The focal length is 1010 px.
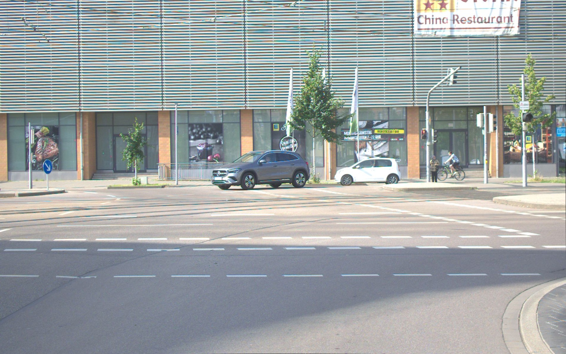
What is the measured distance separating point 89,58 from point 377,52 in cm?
1863

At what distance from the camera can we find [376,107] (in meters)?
65.1

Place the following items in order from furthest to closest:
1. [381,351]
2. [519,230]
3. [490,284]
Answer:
[519,230] → [490,284] → [381,351]

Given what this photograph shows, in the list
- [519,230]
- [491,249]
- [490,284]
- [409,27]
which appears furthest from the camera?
[409,27]

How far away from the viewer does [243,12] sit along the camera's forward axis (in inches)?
2549

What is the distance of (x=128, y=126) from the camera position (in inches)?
2676

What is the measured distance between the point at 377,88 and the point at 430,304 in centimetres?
5462

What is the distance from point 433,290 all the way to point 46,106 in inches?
2238

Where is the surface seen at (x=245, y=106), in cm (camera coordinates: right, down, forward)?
(-227, -430, 6476)

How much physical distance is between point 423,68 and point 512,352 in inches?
2262

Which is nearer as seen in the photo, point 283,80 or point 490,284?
point 490,284

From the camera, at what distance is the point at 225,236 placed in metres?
17.6

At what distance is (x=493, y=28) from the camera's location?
64.0 metres

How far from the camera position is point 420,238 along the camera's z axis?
55.6 feet

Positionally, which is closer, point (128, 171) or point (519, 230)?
point (519, 230)

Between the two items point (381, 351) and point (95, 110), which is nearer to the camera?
point (381, 351)

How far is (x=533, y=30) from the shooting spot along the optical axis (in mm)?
64161

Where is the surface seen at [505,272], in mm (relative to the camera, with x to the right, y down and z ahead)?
(2847, 1254, 12844)

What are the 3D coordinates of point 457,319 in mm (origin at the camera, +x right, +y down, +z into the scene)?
(1646, 1360, 9453)

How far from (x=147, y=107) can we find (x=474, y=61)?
21.1m

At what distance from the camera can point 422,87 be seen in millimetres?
64302

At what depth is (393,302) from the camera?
34.0ft

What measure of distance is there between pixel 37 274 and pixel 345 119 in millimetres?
45435
